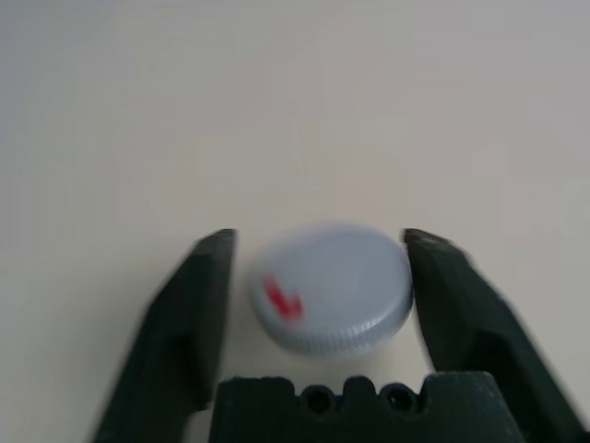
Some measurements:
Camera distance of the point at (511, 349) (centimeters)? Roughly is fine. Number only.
7
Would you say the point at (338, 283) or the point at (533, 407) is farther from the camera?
point at (338, 283)
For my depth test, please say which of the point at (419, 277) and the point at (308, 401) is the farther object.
point at (419, 277)
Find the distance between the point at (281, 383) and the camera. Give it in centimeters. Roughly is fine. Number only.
6
